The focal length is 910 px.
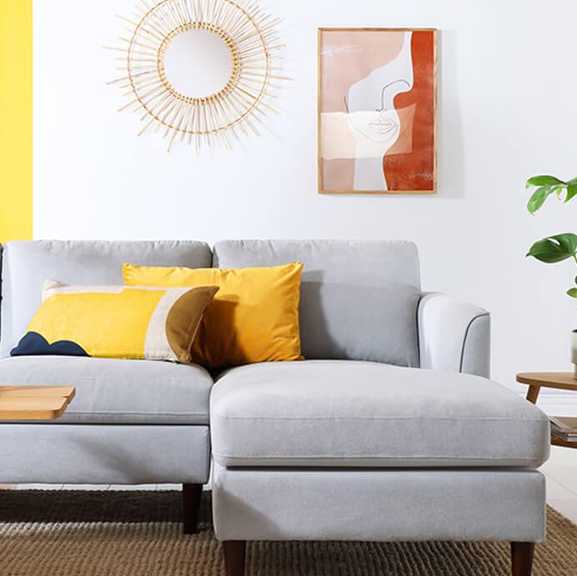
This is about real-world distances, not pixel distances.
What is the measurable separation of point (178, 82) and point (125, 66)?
0.24 m

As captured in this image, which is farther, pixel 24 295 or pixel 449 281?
pixel 449 281

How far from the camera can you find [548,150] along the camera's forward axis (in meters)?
4.10

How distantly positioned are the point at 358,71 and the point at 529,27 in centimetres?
78

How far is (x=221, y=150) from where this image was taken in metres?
4.03

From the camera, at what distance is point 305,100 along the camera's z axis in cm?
404

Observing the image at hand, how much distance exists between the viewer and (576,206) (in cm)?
411

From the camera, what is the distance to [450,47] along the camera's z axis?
13.3 feet

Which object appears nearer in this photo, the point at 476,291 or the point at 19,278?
the point at 19,278

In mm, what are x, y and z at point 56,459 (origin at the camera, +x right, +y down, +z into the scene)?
(-594, 439, 2311)

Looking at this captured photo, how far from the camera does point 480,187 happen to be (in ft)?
13.4

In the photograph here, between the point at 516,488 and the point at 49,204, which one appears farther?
the point at 49,204

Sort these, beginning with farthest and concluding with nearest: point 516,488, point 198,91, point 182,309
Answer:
point 198,91
point 182,309
point 516,488

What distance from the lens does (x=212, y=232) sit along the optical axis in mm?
4035

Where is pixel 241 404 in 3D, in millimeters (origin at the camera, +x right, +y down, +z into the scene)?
(-101, 251, 1953)

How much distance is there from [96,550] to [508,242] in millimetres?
2496

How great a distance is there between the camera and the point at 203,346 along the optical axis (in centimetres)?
276

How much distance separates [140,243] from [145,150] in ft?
3.61

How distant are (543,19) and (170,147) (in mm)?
1731

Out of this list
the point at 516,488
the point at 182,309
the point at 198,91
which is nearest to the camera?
the point at 516,488

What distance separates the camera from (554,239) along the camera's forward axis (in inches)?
113

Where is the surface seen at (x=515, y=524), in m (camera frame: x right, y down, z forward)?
(0.48, 0.50, 1.94)

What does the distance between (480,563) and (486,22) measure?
2.64 m
